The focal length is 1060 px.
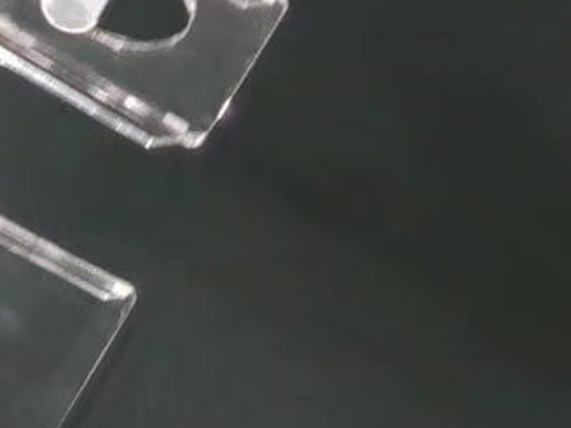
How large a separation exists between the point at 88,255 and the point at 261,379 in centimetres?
9.4

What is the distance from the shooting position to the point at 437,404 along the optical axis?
51.4 centimetres

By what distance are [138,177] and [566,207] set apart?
27.3cm

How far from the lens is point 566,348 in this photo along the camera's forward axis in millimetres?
573

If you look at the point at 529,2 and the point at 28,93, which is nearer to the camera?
the point at 28,93

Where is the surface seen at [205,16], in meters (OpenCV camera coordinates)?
(-0.023, -0.057, 0.320)

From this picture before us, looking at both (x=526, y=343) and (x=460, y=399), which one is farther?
(x=526, y=343)

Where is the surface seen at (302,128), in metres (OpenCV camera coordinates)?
(0.010, -0.047, 0.595)

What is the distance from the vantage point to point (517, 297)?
583 millimetres

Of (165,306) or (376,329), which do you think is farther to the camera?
(376,329)

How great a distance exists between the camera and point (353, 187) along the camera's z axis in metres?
0.58

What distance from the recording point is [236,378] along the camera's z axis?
1.567ft

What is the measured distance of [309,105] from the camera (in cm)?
60.9

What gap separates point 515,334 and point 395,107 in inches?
6.30

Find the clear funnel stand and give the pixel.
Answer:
(166, 28)

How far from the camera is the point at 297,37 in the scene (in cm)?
64.1

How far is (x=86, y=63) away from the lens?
294mm
